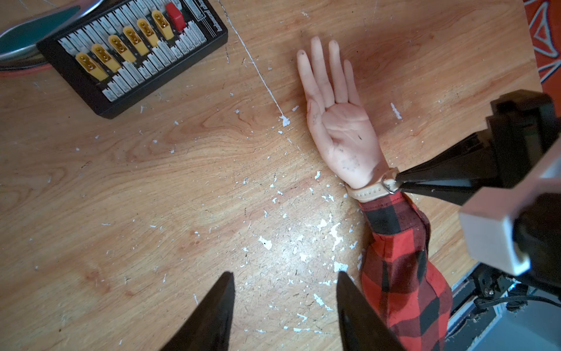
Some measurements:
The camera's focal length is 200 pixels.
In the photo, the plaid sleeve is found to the right of the gripper.
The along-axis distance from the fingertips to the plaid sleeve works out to 8 cm.
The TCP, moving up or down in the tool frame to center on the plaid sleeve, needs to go 13 cm down.
